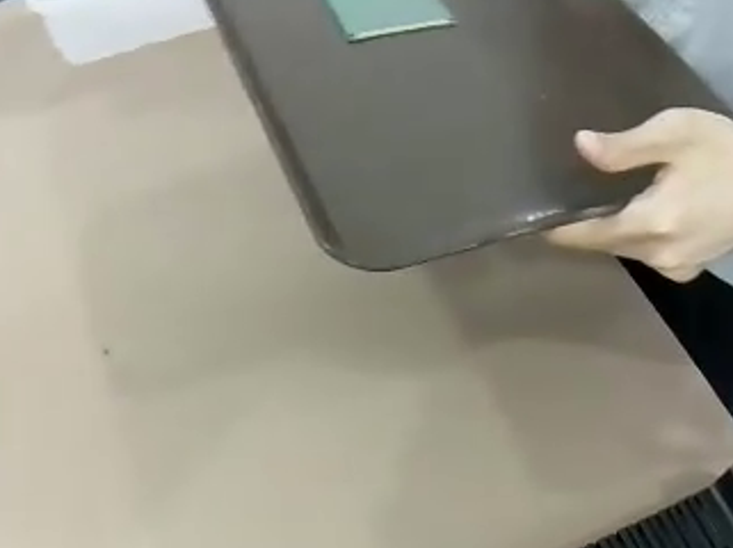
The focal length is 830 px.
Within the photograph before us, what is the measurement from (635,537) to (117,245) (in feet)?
1.584

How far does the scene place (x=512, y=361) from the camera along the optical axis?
23.62 inches

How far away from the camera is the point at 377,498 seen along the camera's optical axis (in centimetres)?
53.8

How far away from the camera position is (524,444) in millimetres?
557

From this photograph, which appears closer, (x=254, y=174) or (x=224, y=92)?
(x=254, y=174)

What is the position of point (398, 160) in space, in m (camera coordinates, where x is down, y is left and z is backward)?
(-0.067, -0.018, -0.480)

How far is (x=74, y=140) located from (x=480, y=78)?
1.466 feet

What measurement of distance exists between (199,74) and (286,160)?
0.408 m

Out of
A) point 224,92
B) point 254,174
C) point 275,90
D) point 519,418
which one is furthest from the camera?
point 224,92

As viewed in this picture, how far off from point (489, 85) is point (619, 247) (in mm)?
154

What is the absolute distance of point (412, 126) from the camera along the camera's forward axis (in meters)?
0.500

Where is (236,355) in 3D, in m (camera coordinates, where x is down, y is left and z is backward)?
(0.061, 0.099, -0.617)

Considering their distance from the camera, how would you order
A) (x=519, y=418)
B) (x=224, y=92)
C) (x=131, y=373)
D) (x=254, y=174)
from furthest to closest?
(x=224, y=92), (x=254, y=174), (x=131, y=373), (x=519, y=418)

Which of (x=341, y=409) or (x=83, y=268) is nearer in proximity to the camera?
(x=341, y=409)

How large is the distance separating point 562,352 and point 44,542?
407mm

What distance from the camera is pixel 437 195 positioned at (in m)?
0.461

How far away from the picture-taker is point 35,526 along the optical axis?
0.537 meters

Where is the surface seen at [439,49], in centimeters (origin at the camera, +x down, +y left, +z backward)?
(-15.6, -4.9, -55.1)

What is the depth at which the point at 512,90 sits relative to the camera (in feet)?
1.716

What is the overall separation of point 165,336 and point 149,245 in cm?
10.0

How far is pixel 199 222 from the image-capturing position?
70.2 cm

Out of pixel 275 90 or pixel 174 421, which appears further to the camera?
pixel 174 421

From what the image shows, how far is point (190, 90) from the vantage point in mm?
817
